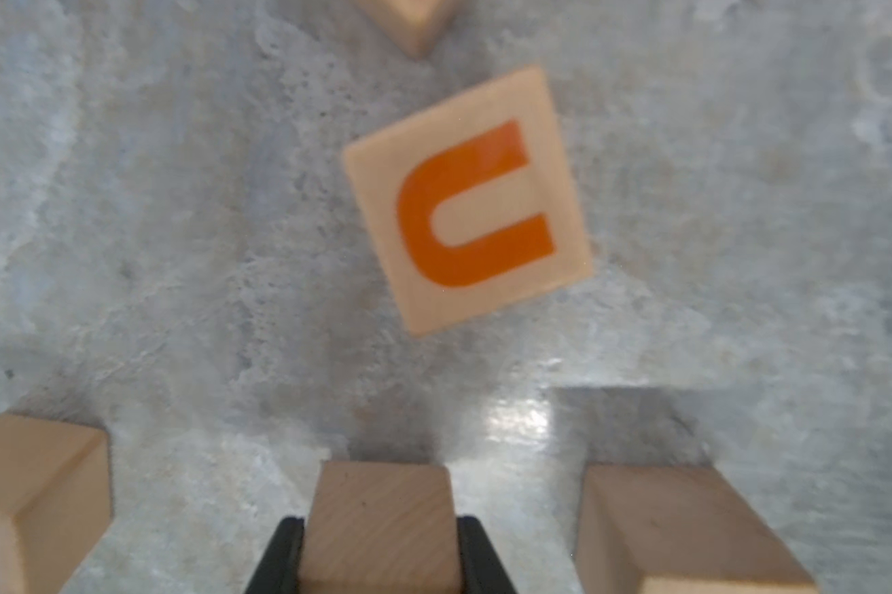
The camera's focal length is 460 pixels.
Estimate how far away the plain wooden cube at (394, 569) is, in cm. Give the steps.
Real size ~ 2.8 cm
Opposite edges: (299, 569), (460, 569)
Apparent size = 460 - 299 = 161 px
Depth = focal length * real size / apparent size = 460 * 2.8 / 161 = 8.0 cm
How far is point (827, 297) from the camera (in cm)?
9.4
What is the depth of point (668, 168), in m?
0.09
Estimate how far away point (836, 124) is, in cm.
8.5
